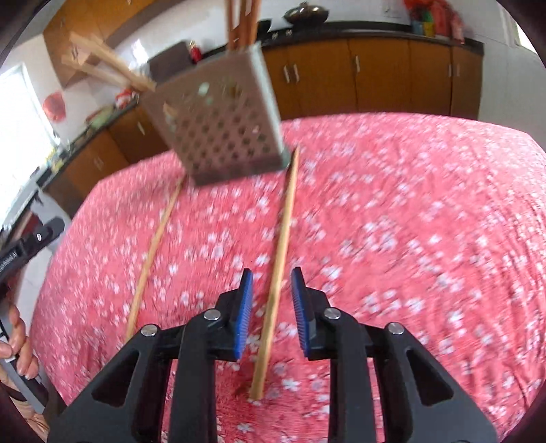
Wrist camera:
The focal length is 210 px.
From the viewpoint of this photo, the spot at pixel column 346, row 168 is 8.5 in away.
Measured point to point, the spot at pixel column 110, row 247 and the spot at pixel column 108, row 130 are 68.7 in apart.
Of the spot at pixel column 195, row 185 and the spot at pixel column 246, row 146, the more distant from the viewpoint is the spot at pixel column 195, row 185.
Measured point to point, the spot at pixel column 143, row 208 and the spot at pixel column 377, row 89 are 55.7 in apart.
